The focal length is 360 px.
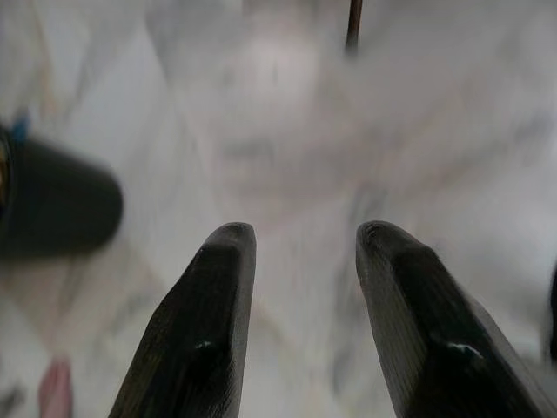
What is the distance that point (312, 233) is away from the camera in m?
0.665

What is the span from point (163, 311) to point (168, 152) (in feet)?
2.568

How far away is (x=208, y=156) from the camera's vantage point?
767 millimetres

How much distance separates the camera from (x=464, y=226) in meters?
0.603

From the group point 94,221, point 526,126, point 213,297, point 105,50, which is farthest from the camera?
point 105,50

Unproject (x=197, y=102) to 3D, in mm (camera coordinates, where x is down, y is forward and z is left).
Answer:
(-237, 790, 192)

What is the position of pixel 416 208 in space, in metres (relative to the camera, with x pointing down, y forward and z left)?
(0.003, 0.624, -0.239)

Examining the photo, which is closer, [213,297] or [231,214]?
[213,297]

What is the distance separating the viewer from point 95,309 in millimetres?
808

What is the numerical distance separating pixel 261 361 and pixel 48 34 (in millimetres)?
971

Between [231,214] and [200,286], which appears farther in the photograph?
[231,214]

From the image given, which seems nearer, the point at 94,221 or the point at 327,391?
the point at 327,391

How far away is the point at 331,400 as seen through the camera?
0.624 m

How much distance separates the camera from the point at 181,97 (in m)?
0.799

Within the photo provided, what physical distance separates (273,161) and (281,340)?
1.152ft

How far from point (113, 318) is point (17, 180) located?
0.385 m

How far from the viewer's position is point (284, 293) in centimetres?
66.7

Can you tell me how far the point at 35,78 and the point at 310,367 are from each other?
0.971m

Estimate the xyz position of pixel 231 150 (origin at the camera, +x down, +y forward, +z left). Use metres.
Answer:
(-0.122, 0.754, 0.110)

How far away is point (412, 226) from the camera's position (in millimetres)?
622

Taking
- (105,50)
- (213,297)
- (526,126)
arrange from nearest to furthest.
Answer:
(213,297), (526,126), (105,50)

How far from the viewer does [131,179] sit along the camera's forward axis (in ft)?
2.670

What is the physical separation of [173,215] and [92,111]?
33.9cm
